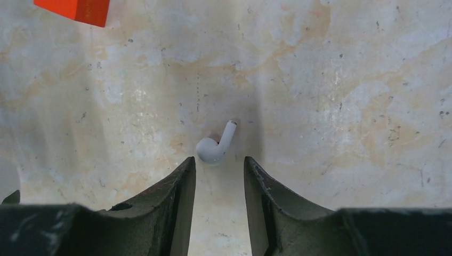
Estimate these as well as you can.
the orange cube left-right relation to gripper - Left.
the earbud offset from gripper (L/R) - Left: 0.6 centimeters.
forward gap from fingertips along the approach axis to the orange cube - 5.1 centimeters.
